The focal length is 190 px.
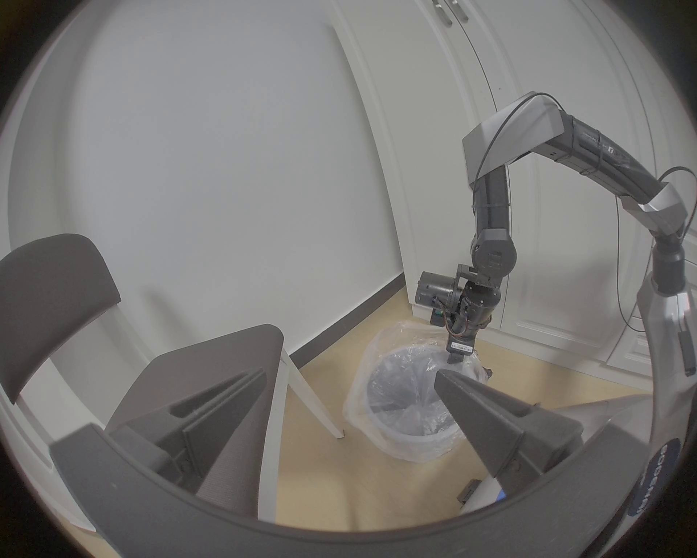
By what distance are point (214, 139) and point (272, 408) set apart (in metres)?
0.722

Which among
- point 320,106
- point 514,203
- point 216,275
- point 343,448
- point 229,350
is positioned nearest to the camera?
point 229,350

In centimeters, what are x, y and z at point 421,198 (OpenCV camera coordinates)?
(23.6, -25.9, 55.3)

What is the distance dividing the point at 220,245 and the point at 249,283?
0.518 ft

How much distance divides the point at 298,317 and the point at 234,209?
18.14 inches

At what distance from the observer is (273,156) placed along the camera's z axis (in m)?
0.558

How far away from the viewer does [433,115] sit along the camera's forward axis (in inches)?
15.07

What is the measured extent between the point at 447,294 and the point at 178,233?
695mm

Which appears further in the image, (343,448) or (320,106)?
(320,106)

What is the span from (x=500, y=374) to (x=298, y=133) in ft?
3.664

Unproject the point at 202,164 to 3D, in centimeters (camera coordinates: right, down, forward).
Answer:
(-44.6, -35.0, 42.8)

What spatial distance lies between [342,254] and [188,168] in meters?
0.652

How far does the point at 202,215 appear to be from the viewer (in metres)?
0.465

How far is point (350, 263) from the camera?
2.788ft

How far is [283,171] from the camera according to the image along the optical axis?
591 mm

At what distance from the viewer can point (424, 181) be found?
0.514 m

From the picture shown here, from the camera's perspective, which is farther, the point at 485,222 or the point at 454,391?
the point at 485,222

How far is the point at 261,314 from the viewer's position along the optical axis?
63.7 cm

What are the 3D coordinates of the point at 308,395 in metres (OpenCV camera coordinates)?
(-0.086, 0.255, 0.366)

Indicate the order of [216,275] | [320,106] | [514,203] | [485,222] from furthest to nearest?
[320,106]
[216,275]
[514,203]
[485,222]

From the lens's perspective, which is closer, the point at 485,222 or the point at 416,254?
the point at 485,222

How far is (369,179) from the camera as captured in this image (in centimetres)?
83.1

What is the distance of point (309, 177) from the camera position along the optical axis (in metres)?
0.656
